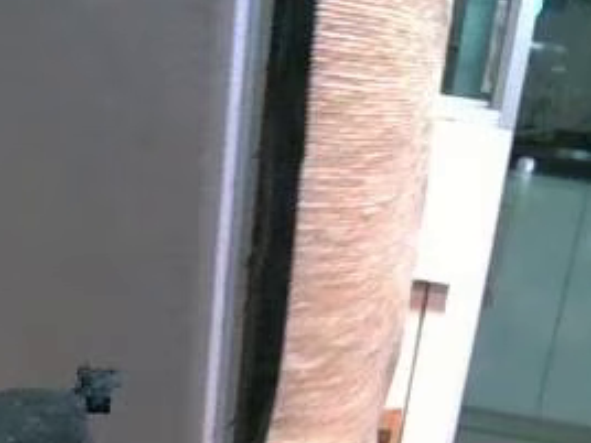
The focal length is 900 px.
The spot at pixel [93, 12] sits 218 mm from the camera.
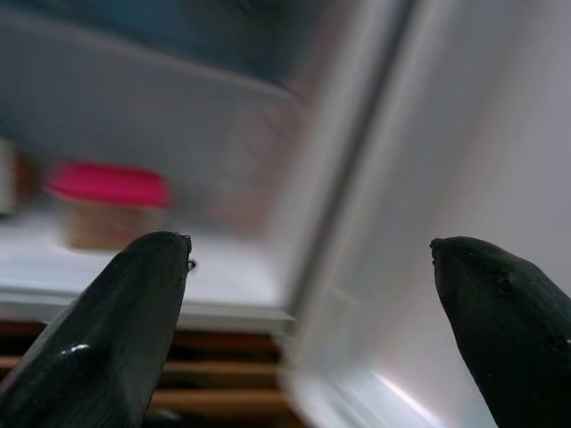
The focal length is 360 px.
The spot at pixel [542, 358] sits 61 mm from the camera.
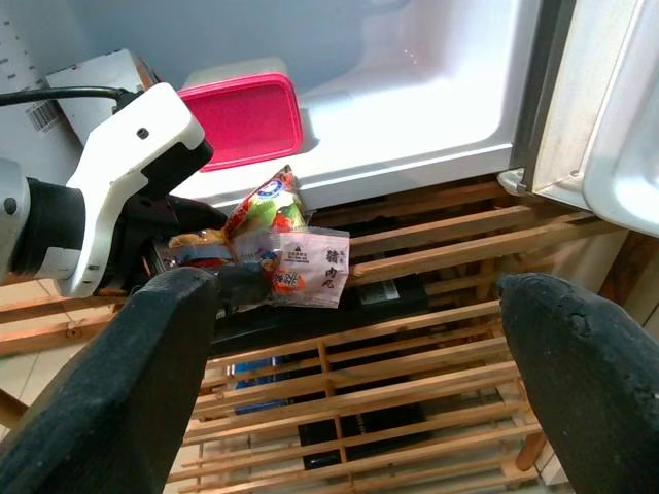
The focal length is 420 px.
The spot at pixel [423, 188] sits 336 mm from the camera.
